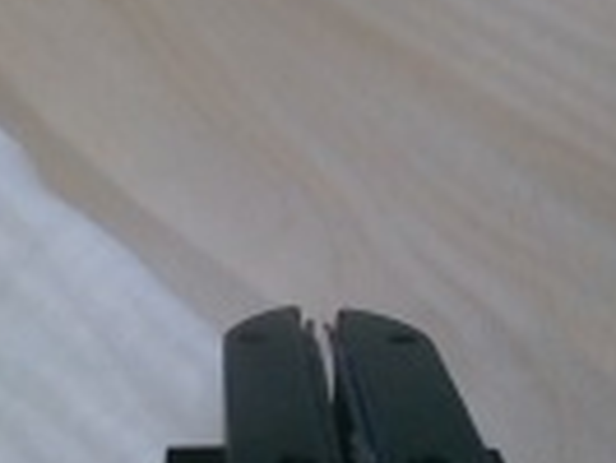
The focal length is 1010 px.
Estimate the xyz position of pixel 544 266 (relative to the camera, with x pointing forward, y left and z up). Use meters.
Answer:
(0.143, -0.032, -0.005)

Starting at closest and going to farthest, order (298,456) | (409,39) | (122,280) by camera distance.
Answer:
(298,456), (122,280), (409,39)

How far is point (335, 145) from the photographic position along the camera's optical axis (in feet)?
0.531

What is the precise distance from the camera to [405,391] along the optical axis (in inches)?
3.49

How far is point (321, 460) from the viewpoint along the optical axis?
7.8 centimetres

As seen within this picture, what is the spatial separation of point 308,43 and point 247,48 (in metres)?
0.011

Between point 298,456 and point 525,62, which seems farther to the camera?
point 525,62

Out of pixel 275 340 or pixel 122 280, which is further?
pixel 122 280

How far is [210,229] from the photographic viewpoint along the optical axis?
155 mm

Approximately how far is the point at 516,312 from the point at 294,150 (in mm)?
45

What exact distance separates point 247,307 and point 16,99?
65mm

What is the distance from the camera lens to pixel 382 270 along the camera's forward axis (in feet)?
0.481

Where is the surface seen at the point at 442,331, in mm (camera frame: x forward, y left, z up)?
(139, -18, -14)

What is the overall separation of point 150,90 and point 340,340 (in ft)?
0.292

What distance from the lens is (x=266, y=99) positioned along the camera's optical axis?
170mm

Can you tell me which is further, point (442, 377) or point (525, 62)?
point (525, 62)

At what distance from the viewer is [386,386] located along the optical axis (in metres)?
0.089

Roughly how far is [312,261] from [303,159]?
0.020 meters

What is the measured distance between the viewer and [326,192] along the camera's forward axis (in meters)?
0.157

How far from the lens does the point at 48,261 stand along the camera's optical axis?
154mm

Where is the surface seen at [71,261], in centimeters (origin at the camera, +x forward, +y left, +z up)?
(15.3, 3.7, -0.5)

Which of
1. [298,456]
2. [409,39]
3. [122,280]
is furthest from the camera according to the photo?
[409,39]

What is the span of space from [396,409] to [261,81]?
9.8 cm
